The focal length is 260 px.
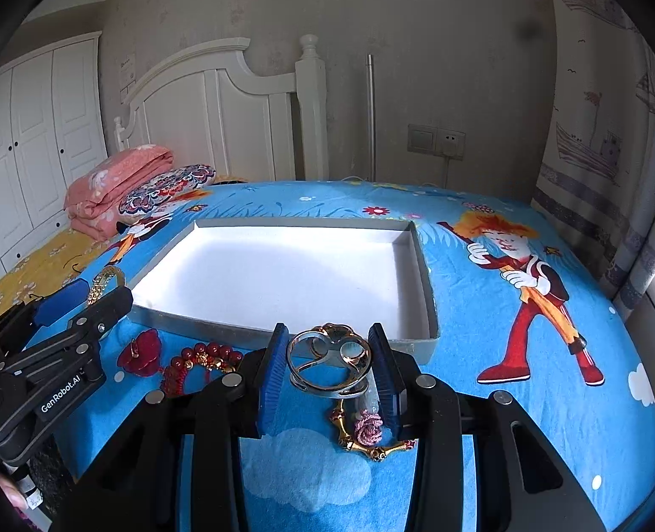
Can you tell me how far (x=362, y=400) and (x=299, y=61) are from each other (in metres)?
0.873

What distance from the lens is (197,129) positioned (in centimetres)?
95.0

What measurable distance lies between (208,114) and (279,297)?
103.4cm

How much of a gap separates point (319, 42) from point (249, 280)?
0.834m

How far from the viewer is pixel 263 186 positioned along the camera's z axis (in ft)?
1.655

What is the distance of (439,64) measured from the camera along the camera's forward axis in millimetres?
543

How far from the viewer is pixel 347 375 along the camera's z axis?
17.7 centimetres

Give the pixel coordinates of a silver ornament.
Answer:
(330,364)

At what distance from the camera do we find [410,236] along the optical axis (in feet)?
0.954

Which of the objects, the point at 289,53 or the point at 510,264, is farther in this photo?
the point at 289,53

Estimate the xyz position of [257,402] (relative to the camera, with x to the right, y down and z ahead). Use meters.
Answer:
(-0.020, 0.039, 0.065)

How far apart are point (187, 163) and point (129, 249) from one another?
3.046 feet

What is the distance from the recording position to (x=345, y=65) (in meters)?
0.653

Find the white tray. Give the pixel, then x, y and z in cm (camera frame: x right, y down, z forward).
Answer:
[423, 293], at (8.3, 2.3, 21.4)

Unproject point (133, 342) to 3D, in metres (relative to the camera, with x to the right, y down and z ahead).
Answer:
(-0.167, 0.065, 0.172)

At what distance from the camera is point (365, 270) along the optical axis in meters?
0.270

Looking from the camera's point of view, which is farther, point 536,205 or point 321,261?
point 536,205

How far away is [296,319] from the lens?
22.4 centimetres

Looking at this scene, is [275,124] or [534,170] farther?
[275,124]
